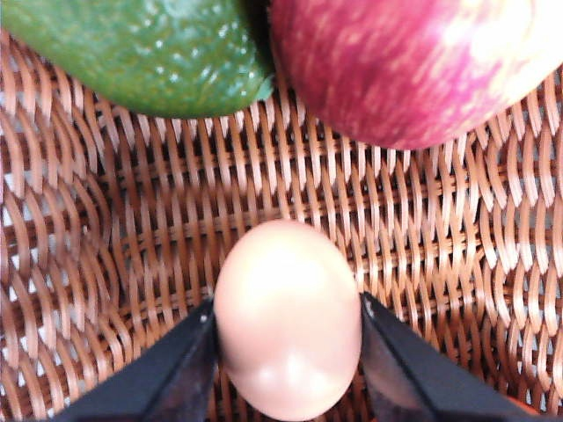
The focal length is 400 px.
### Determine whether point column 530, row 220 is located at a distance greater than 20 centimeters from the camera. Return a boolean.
false

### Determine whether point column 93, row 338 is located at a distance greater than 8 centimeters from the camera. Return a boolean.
true

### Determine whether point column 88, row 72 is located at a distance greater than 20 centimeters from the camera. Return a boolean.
false

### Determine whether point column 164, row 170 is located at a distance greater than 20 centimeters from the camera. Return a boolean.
false

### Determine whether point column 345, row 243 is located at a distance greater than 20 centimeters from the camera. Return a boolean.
false

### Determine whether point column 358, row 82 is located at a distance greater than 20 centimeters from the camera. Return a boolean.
false

